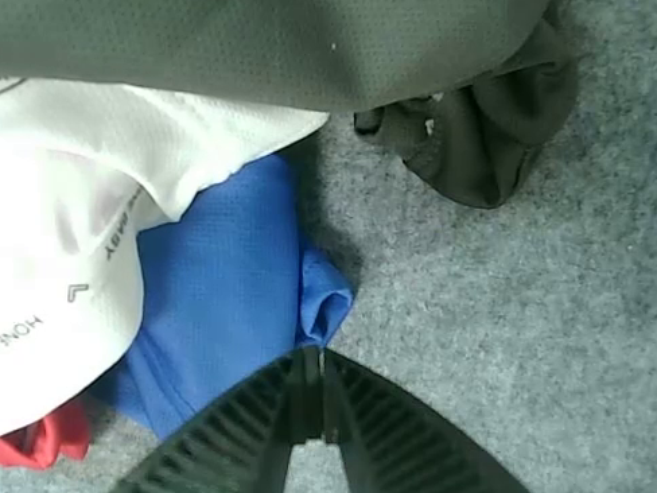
**How far does the camera sit from the olive-green shirt located at (265, 3)? Roughly is fine.**
120 mm

**Q: distance between point (562, 389) and the olive-green shirt located at (265, 3)? Roughly is fine.**
150 mm

**Which one is more distant from the lens: point (587, 222) or point (135, 3)?**
point (587, 222)

**Give the depth of point (562, 389) relative to the camera. Roughly is fine.**
197 mm

**Please tell me the depth of point (531, 330) as seen from the camera. Roughly is fine.**
195 mm

**How far does point (512, 255) lie from the point of view of this shot? Roughly is fine.**
192 mm

**how far is point (135, 3) from point (163, 364) in real life
Roughly is fine.**
104 mm

**Work out how far point (163, 364) is from the camera's viewpoint. Roughly is fine.**
178 mm

